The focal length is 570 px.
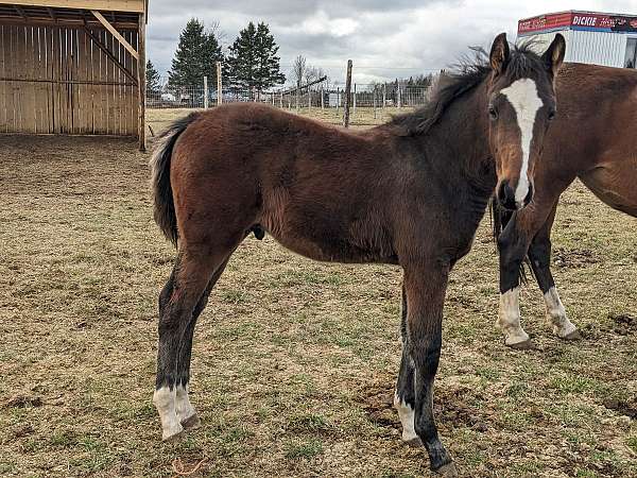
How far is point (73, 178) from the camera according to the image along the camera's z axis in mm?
10719

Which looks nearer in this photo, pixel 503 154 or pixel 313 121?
pixel 503 154

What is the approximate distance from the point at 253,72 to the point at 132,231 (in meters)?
41.2

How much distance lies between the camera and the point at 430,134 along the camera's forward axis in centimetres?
296

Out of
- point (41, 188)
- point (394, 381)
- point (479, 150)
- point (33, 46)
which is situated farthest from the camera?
point (33, 46)

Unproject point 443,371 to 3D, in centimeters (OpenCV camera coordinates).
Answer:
(86, 91, 395)

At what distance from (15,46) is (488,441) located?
14.7 meters

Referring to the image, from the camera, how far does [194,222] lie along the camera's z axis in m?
2.95

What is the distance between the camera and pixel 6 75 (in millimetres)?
14070

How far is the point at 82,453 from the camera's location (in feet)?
9.64

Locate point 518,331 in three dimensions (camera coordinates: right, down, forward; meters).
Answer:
(1.54, 0.71, 4.40)

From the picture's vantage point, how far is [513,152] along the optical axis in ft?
7.89

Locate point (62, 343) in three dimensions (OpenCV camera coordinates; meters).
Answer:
(-1.86, 0.76, 4.16)

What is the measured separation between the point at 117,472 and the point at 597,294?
4506 millimetres

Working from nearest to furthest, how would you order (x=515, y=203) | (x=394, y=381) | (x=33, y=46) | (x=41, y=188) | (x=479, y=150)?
(x=515, y=203) < (x=479, y=150) < (x=394, y=381) < (x=41, y=188) < (x=33, y=46)

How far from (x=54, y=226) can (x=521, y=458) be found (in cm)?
642

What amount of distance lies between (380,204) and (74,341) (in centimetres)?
264

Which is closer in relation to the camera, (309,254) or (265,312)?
(309,254)

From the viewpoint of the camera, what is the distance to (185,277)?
2986 mm

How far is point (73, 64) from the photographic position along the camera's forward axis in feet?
46.6

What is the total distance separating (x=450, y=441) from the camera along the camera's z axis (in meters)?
3.15

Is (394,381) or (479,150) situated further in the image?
(394,381)

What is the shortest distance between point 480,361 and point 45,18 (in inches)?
527
